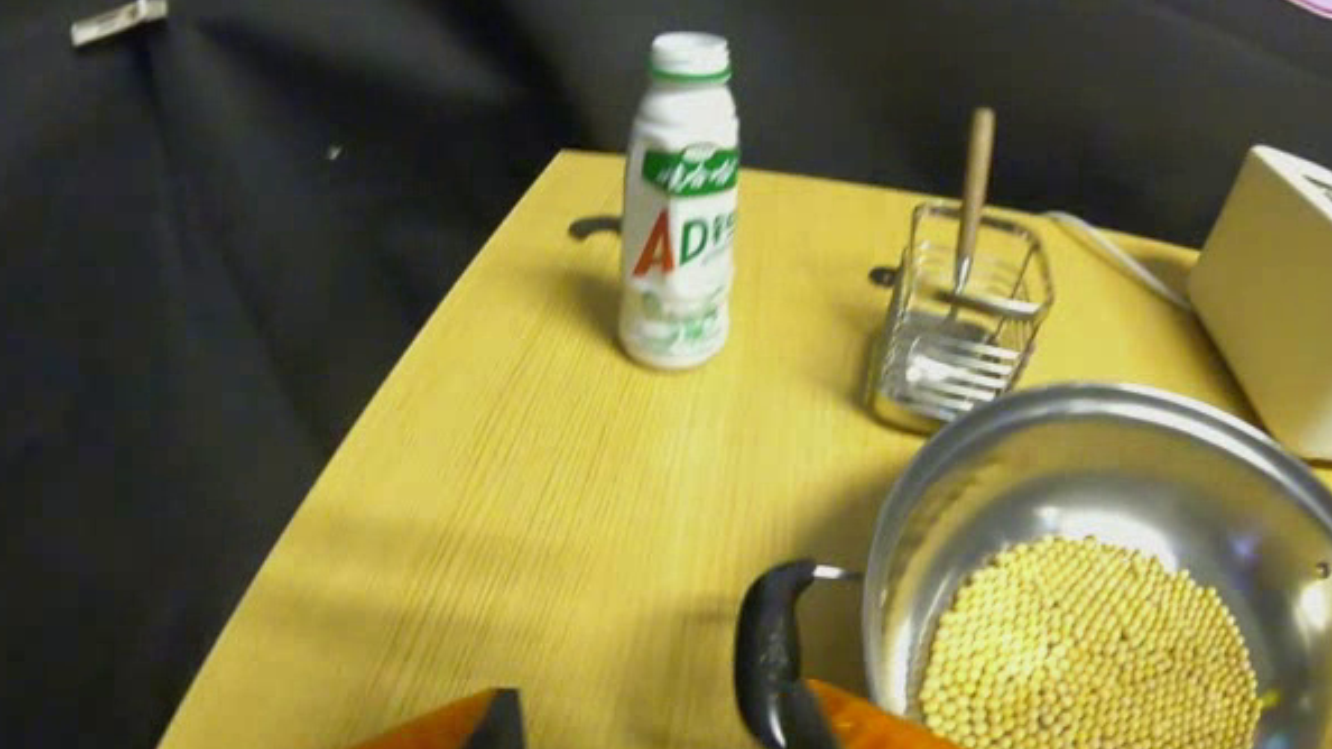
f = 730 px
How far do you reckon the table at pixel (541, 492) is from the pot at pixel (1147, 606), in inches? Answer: 12.0 inches
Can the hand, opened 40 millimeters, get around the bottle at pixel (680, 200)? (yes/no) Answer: no
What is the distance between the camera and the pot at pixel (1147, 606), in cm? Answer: 28.0 centimeters
